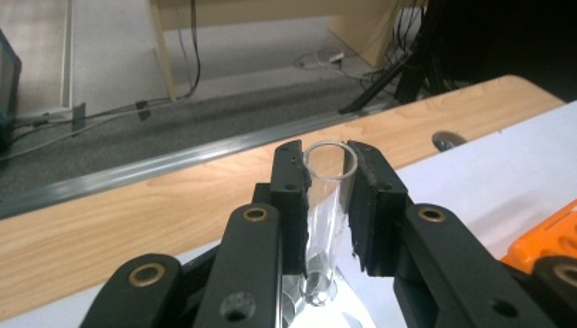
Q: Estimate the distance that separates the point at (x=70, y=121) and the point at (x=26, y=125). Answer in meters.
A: Approx. 0.159 m.
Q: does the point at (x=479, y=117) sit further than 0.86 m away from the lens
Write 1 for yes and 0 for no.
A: 0
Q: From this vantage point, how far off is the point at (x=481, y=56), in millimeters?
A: Approx. 1190 mm.
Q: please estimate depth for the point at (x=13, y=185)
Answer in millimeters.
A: Approx. 1083 mm.
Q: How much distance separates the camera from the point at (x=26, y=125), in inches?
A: Approx. 50.5 in.
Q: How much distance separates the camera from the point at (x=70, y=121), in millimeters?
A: Approx. 1323 mm.
